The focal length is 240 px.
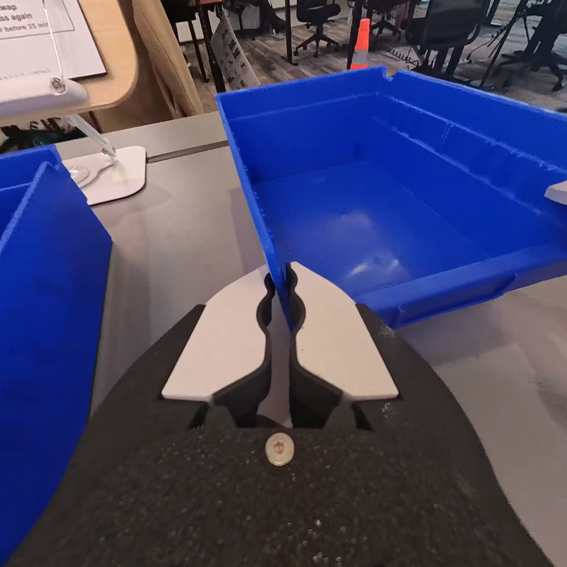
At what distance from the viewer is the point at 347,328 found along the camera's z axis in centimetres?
8.4

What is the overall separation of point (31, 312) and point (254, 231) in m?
0.197

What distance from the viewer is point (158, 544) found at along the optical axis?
38mm

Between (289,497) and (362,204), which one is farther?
(362,204)

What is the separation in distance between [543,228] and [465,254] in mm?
54

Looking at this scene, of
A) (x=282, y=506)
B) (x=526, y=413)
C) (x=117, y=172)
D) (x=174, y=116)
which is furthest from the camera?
(x=174, y=116)

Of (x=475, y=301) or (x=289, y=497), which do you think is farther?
(x=475, y=301)

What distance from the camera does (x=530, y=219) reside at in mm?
179

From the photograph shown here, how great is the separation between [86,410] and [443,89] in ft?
1.328

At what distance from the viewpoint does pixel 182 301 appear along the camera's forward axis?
0.228 meters

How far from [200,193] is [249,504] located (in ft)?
1.170

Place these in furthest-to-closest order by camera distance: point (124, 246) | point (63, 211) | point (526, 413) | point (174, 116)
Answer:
point (174, 116) > point (124, 246) > point (63, 211) > point (526, 413)

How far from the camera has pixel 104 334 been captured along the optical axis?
0.213 meters

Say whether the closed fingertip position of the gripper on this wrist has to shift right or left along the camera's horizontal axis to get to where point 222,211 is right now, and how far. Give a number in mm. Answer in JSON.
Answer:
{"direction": "left", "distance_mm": 78}

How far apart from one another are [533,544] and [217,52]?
2.582 metres

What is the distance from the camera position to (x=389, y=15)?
366.4 cm

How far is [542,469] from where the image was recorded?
138mm

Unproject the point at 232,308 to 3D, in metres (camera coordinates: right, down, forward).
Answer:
(-0.020, 0.010, 0.093)

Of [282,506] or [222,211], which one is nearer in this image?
[282,506]

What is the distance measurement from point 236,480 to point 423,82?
1.140 ft

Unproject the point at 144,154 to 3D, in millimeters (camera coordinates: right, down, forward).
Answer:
(-241, -223, 412)

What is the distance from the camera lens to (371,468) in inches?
1.82

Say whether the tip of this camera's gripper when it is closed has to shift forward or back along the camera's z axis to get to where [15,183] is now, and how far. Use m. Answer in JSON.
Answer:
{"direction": "forward", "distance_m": 0.082}

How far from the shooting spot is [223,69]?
6.137 feet

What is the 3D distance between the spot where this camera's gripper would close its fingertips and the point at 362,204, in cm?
19.2

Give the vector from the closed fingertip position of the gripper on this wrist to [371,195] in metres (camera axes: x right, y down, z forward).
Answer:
(0.110, -0.099, 0.151)

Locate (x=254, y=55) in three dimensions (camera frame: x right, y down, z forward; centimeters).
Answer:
(-46.8, -370.4, 386.7)
